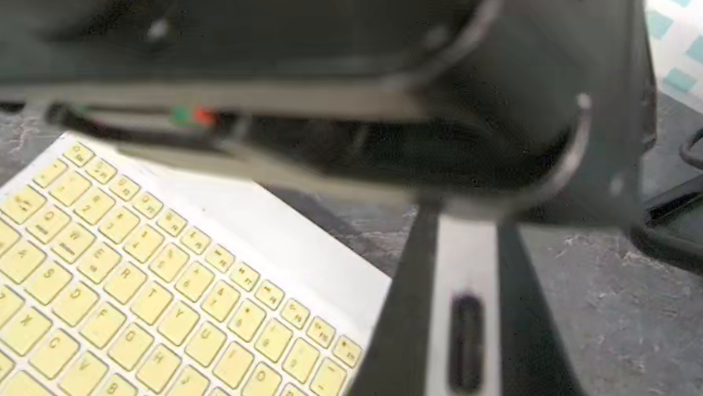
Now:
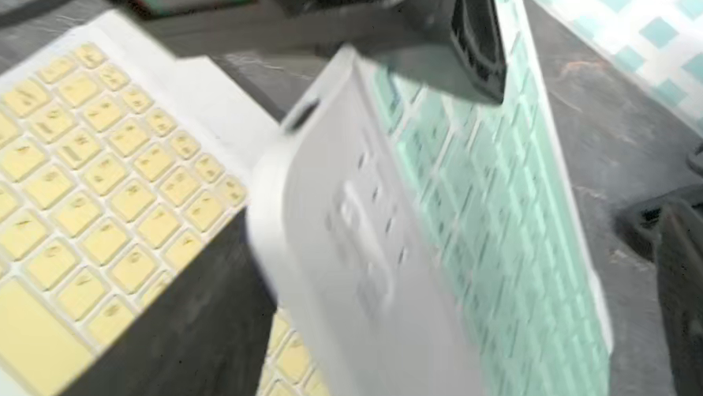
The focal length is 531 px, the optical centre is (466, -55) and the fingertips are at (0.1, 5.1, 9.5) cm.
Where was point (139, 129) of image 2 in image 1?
[129, 215]
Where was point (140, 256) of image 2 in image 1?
[136, 334]
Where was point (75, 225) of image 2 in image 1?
[74, 315]
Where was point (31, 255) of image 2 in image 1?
[36, 348]
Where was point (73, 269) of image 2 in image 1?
[75, 356]
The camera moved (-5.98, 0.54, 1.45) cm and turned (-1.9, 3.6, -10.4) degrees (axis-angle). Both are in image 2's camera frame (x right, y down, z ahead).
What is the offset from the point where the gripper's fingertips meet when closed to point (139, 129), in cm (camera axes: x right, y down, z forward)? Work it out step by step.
Match in image 1: (129, 215)
Lens distortion: small
Without the rotation = (129, 215) rotated by (1.9, -3.6, 10.4) degrees = (42, 135)
Parallax in x = 42 - 139 = -97 px
Pixels from centre = 42 - 466 = -424 px
Depth = (focal length · move right - pixels from centre · move ahead) / parallax = (531 · (-5.98) - (-424) · 1.45) / (-97) = (-3175.38 - (-614.8)) / (-97) = -2560.58 / (-97) = 26.4 cm
Right of the camera ≈ -16.3 cm
Down from the camera ≈ 8.6 cm
From the fingertips = (right, down, depth) - fingertips = (-16.3, 8.6, 26.4) - (0.1, 5.1, 9.5) = (-16.4, 3.5, 16.9) cm
Would the fingertips close on that exact spot? no
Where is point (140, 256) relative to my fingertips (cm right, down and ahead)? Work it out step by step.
Match in image 1: (136, 334)
Lens distortion: small
Without the rotation = (136, 334) rotated by (1.9, -3.6, 10.4) degrees = (30, 255)
Parallax in x = 30 - 140 = -110 px
Pixels from centre = 30 - 466 = -436 px
Depth = (focal length · move right - pixels from centre · move ahead) / parallax = (531 · (-5.98) - (-436) · 1.45) / (-110) = (-3175.38 - (-632.2)) / (-110) = -2543.18 / (-110) = 23.1 cm
Right of the camera ≈ -14.1 cm
Down from the camera ≈ 12.6 cm
From the fingertips = (right, down, depth) - fingertips = (-14.1, 12.6, 23.1) - (0.1, 5.1, 9.5) = (-14.2, 7.5, 13.6) cm
Would the fingertips close on that exact spot? no
